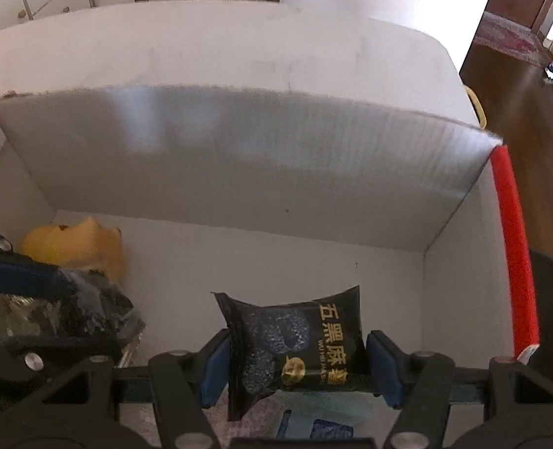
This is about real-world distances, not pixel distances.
The spot at [511, 329] is how far from the spot at [461, 240]?
About 7.0 cm
In this picture, how far from the camera is the spot at [461, 240]?
About 16.8 cm
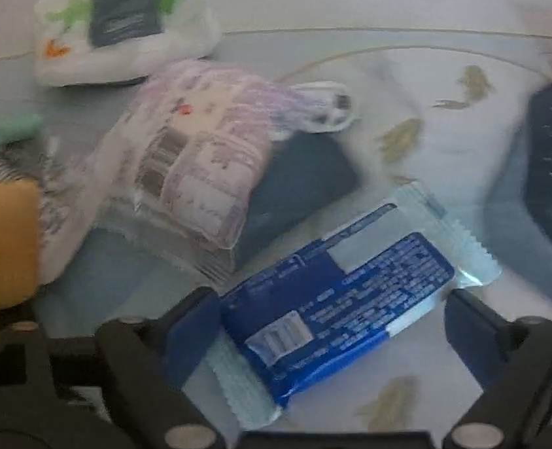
The spot at [205, 21] is how far from the spot at [488, 327]?
About 22.3 cm
In this picture, how far from the camera is the spot at [488, 327]?
About 10.1 cm
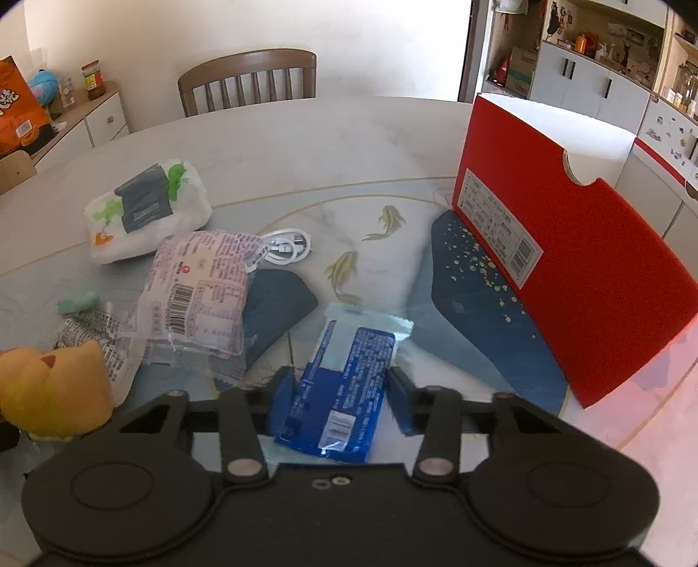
The spot at [548, 228] is how far from the spot at [548, 490]?
About 16.9 cm
In this picture, how far from the camera is the spot at [548, 228]?
About 16.5 cm
